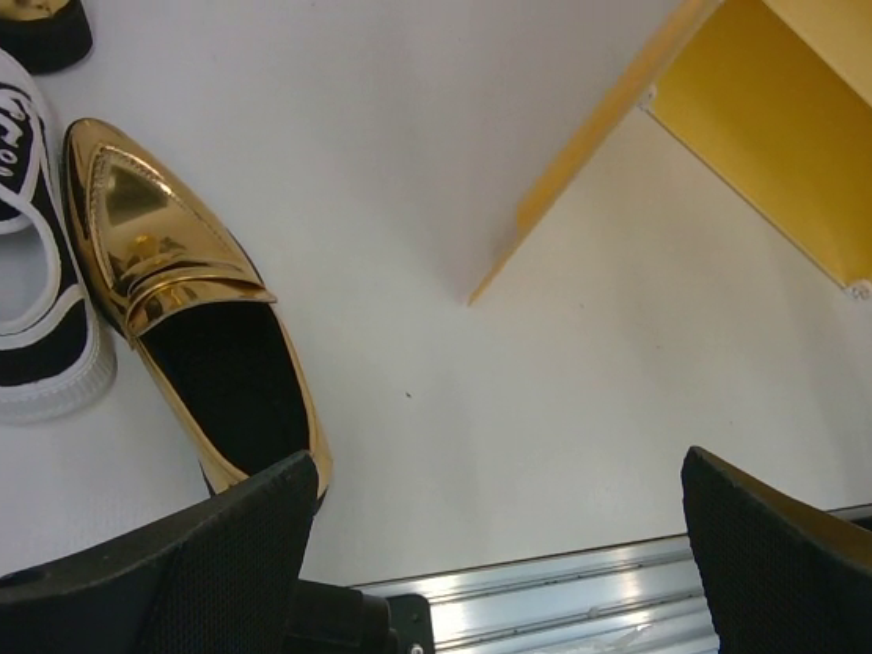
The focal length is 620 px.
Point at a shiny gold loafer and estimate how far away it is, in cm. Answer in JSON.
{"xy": [172, 282], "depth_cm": 34.3}
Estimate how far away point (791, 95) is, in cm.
79.2
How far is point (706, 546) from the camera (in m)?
0.129
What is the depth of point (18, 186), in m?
0.326
